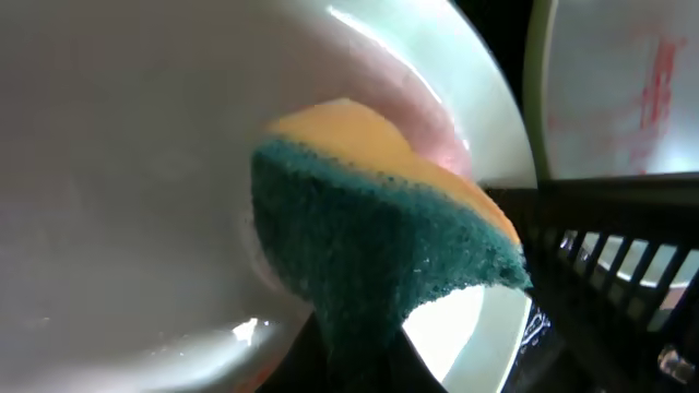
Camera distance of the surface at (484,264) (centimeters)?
7.7 cm.
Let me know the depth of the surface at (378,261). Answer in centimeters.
7.0 cm.
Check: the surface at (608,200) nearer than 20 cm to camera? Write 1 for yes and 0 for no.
1
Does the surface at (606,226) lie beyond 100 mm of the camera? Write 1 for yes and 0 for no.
0
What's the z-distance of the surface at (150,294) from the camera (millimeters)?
88 mm.
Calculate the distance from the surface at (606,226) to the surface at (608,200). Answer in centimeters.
0.6 cm.
